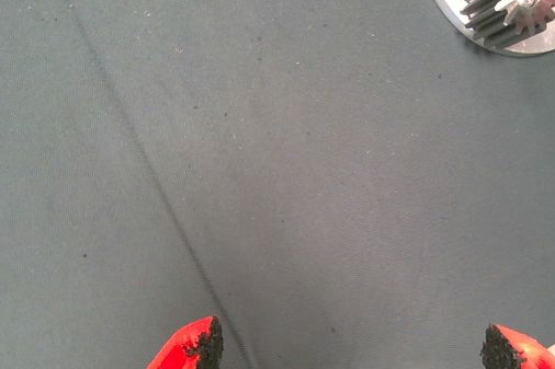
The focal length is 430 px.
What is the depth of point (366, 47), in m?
0.227
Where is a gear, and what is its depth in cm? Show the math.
Pixel: (510, 4)
Endpoints: (464, 7), (552, 7)
Span in the image = 552 − 464 = 88 px
Actual span ≈ 4.4 cm
Distance from the camera = focal length × actual span ÷ span in the image = 430 × 4.4 ÷ 88 = 21.5 cm
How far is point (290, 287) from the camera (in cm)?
22.7
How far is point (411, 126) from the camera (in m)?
0.238
